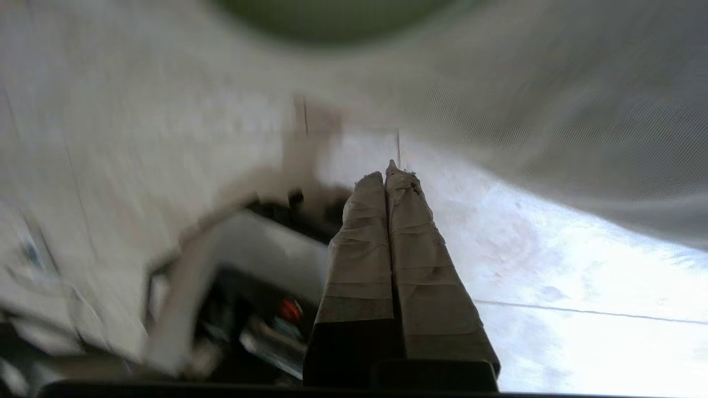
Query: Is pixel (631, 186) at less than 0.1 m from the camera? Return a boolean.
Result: False
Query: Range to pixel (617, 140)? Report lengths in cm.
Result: It's about 15.5 cm away.
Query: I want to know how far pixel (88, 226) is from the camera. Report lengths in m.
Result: Looks like 0.984 m.
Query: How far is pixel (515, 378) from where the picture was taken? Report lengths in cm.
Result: The depth is 69.9 cm.
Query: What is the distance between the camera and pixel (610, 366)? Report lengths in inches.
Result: It's about 24.8 in away.
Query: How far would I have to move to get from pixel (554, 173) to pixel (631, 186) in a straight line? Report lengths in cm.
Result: Roughly 3.2 cm in a straight line.
